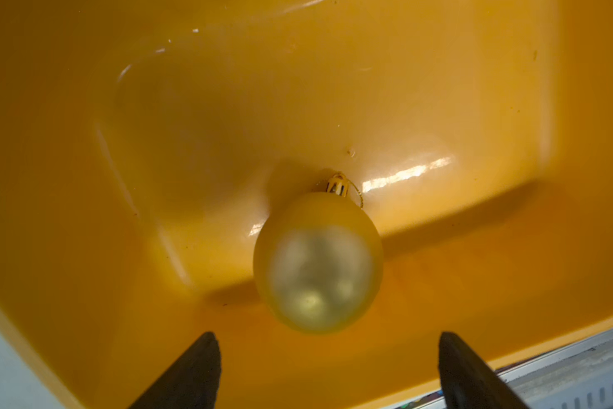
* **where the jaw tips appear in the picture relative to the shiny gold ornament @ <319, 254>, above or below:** below
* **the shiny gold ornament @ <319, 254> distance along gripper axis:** 3.1 cm
